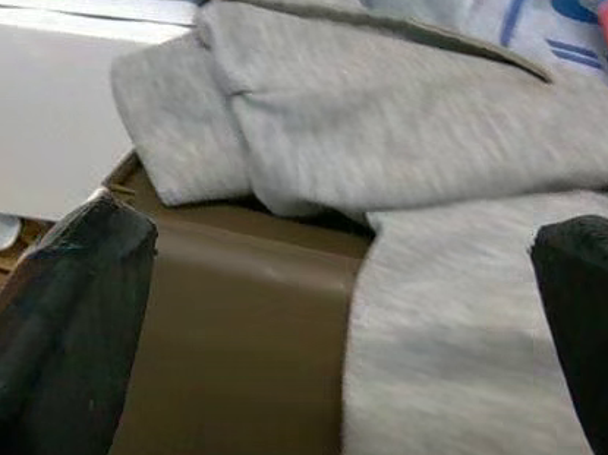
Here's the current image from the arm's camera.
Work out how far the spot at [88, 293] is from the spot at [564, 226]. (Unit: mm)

74 millimeters.

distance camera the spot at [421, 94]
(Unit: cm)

20.2 centimeters.

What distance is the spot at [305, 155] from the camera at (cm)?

19.0 centimeters.

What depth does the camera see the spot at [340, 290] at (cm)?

17.9 centimeters.

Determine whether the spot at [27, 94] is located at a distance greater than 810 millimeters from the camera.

No.

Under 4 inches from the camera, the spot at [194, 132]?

No.

